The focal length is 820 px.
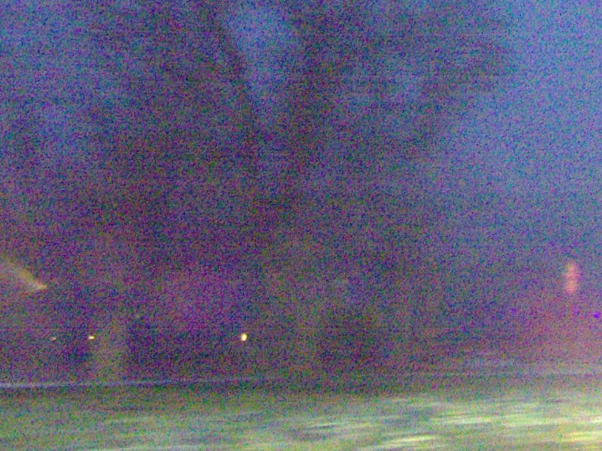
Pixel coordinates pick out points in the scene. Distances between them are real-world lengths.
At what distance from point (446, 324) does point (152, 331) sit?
1695cm

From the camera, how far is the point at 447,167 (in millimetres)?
21207

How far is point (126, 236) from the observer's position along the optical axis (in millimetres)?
13478

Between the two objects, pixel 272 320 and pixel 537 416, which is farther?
pixel 272 320

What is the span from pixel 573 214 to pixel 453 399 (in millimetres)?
23872

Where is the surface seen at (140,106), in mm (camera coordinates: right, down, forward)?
(-2394, -1719, 13295)

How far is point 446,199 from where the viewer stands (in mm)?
21222

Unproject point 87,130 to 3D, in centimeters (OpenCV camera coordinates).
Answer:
(-326, -138, 1364)

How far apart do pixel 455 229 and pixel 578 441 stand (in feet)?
46.0

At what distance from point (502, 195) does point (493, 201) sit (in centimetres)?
56

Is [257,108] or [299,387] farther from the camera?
[299,387]

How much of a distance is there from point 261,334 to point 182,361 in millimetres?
3702

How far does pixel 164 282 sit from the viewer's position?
1058 inches

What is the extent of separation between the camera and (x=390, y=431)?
8.39 meters

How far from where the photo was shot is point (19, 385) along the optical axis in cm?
1432

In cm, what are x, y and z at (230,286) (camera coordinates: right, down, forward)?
(-204, 179, 2514)

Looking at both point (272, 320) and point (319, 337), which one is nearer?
point (319, 337)

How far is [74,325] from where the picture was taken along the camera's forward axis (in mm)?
13323

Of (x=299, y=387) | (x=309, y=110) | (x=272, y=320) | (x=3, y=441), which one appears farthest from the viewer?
(x=272, y=320)

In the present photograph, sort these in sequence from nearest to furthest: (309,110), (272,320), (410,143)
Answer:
(309,110) → (410,143) → (272,320)

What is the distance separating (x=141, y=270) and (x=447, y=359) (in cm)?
1061

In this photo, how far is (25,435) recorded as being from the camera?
8736mm

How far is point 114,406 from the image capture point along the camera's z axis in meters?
11.0
